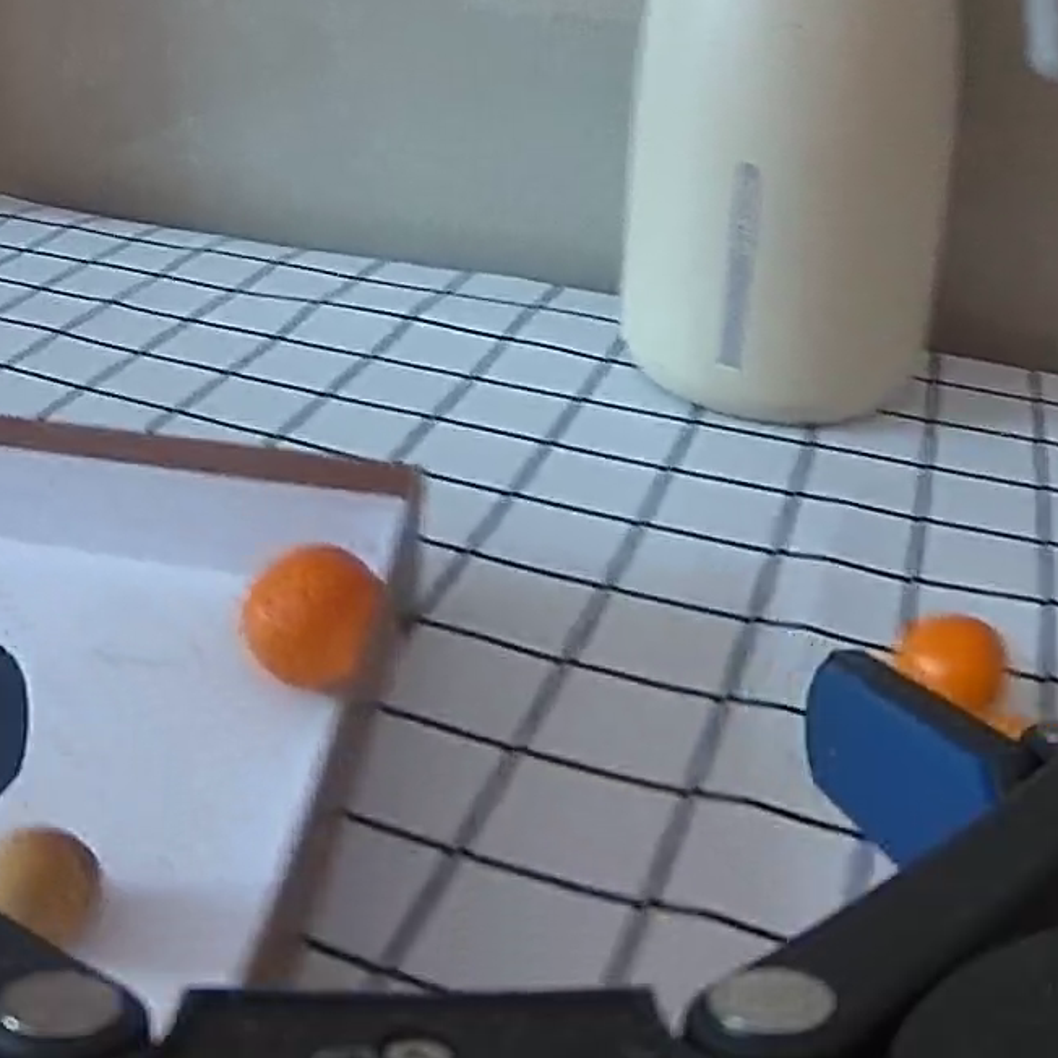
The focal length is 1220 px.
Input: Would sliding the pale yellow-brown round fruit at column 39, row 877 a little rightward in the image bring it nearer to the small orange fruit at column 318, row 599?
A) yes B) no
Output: A
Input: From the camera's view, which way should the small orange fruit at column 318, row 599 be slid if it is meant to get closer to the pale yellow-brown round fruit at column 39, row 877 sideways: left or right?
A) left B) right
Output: A
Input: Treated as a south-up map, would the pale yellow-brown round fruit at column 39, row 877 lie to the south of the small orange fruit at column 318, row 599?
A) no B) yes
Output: A
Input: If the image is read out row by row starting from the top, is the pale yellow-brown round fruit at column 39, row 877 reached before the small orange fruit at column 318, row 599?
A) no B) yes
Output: A
